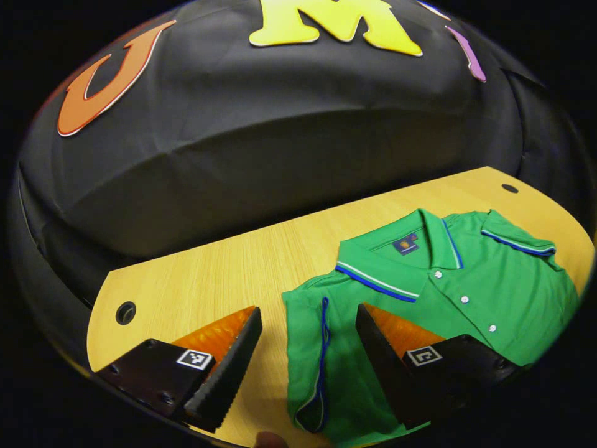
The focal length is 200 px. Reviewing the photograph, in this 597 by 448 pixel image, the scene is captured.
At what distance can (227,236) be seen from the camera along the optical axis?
1.059 feet

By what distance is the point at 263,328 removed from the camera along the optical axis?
0.163 metres

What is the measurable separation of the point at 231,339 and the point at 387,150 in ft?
1.175

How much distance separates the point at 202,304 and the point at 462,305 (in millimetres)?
278

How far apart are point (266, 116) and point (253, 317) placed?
260 mm

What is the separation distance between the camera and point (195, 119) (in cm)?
20.5

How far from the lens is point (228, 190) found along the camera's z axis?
277 millimetres

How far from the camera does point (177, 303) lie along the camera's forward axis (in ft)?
0.670

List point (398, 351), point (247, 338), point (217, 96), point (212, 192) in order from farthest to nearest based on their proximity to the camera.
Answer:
point (212, 192) → point (217, 96) → point (247, 338) → point (398, 351)

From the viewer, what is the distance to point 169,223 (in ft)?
0.907

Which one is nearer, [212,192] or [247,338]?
[247,338]

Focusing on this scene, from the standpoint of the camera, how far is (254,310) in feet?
0.439

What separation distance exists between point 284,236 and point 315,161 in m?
0.134

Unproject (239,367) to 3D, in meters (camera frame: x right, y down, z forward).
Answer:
(-0.034, 0.086, 0.076)

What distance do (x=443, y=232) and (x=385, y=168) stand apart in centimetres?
17.3

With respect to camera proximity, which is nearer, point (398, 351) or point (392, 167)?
point (398, 351)

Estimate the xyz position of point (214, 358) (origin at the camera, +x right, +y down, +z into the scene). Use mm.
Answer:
(-40, 69, 65)

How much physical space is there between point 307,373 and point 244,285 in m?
0.132

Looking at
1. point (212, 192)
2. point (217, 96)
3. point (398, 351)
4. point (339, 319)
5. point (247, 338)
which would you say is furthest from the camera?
point (212, 192)

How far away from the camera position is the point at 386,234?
0.236 metres

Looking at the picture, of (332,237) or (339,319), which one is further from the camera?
(332,237)

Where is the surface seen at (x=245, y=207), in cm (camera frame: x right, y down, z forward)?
(-8.2, -2.9, 30.0)

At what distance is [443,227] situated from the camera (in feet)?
0.691
